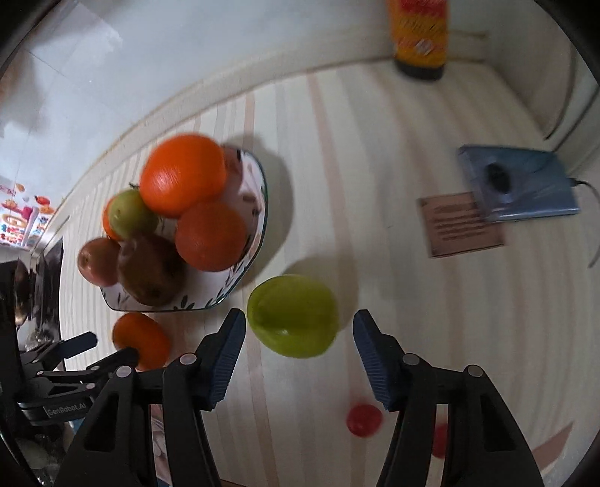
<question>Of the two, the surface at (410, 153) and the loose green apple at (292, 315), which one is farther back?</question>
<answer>The surface at (410, 153)</answer>
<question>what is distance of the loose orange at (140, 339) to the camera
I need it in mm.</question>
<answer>167 millimetres</answer>
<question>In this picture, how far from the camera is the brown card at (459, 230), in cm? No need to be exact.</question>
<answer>16 centimetres</answer>
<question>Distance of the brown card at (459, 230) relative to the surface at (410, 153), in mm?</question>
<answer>82 millimetres</answer>
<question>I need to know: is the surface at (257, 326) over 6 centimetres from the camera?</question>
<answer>Yes</answer>
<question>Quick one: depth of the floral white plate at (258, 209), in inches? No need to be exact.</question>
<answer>7 inches</answer>
